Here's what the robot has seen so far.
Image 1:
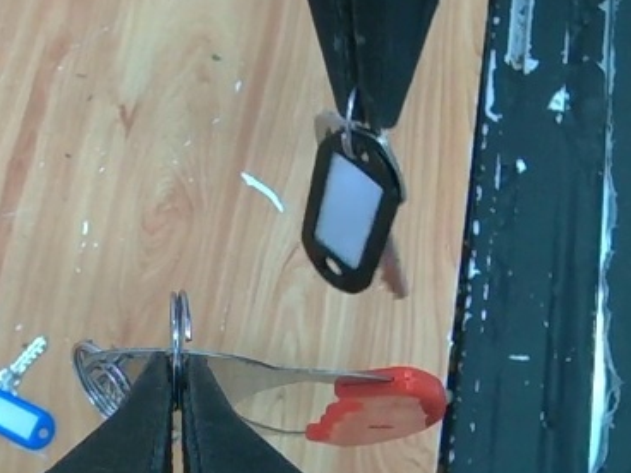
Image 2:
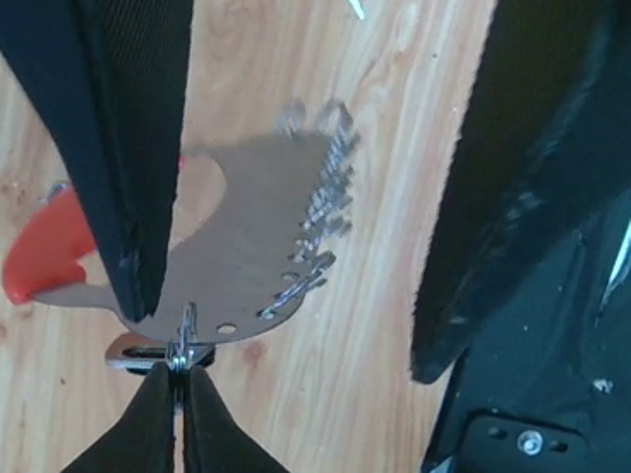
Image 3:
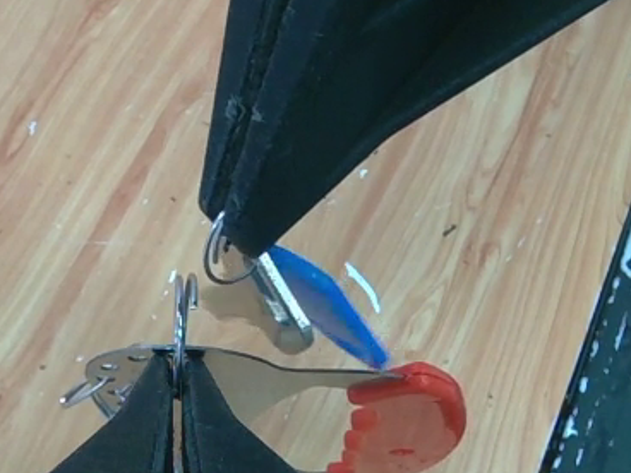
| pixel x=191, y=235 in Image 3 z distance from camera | 16.9 in |
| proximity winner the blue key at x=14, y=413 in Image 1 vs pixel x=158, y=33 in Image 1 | the blue key at x=14, y=413 in Image 1 |
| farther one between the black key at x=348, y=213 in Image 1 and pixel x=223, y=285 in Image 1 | pixel x=223, y=285 in Image 1 |
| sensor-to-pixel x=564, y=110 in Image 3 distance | 18.0 in |
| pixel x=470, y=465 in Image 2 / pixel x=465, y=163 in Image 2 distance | 15.9 in |
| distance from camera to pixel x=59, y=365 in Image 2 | 17.3 in |
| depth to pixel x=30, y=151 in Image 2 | 16.2 in |
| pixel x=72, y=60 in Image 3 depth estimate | 19.6 in |
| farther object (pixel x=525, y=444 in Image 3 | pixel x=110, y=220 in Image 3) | pixel x=110, y=220 in Image 3 |
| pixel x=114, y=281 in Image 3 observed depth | 16.5 in |
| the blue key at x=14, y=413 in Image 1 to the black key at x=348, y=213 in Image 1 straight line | 11.6 in |
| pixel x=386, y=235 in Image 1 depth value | 6.5 in |
